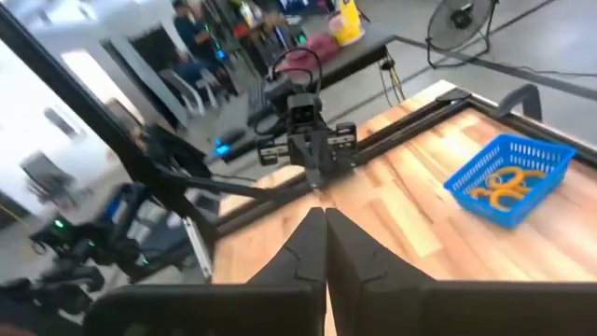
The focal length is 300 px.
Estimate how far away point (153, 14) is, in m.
4.825
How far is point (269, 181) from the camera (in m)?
0.915
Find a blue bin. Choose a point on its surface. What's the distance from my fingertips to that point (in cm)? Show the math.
Where the fingertips would meet: at (324, 221), depth ≈ 10.9 cm
Blue bin: at (513, 150), depth ≈ 52.5 cm
Forward = object depth - fingertip depth = 52.5 - 10.9 = 41.6 cm
Right of the fingertips ≈ 37.4 cm
Down from the fingertips ≈ -5.3 cm
Distance = √(forward² + right² + down²) = √(41.6² + 37.4² + (-5.3)²) = 56.2 cm
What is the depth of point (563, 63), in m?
2.023
